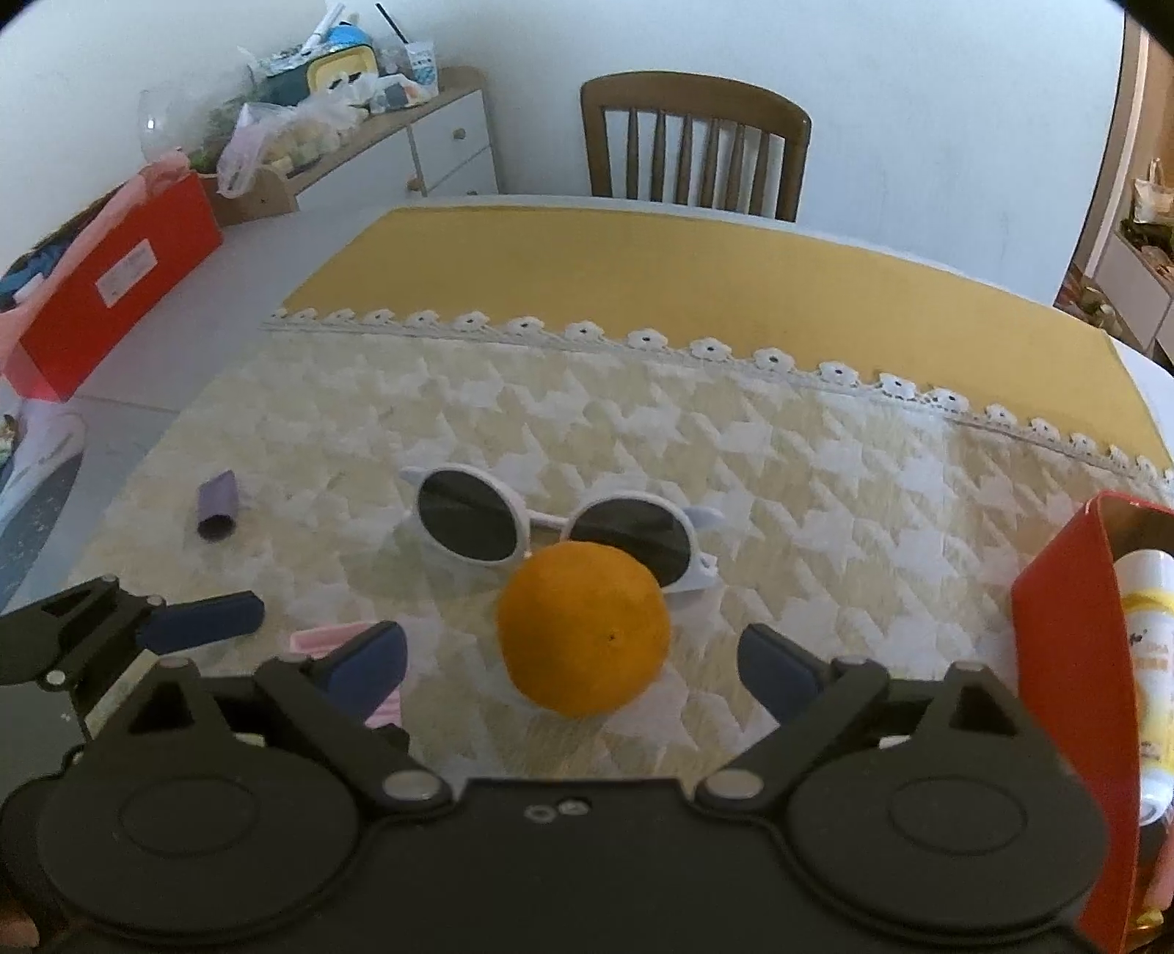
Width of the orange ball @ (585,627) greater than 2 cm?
yes
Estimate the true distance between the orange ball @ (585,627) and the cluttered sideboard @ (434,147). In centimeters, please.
~93.0 cm
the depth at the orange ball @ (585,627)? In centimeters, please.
~12.9 cm
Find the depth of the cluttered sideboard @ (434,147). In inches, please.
~30.2 in
